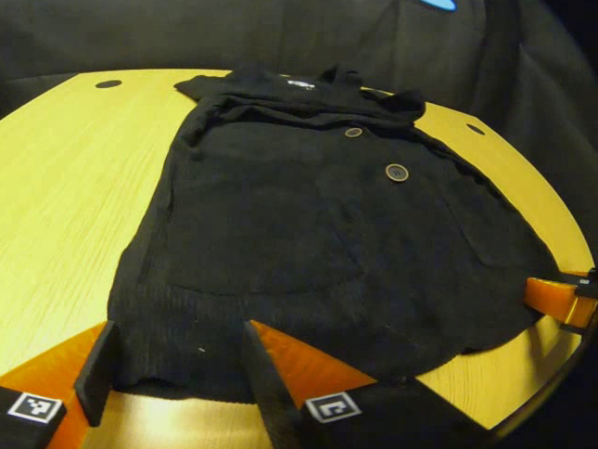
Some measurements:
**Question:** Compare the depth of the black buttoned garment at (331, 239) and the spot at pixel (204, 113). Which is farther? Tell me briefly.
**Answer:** Probably the spot at pixel (204, 113).

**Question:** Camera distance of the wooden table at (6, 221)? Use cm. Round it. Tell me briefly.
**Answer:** 14 centimeters or so.

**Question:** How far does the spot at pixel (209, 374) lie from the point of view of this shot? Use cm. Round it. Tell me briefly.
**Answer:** 11 centimeters, roughly.

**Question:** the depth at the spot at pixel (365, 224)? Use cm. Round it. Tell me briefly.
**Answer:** Maybe 21 centimeters.

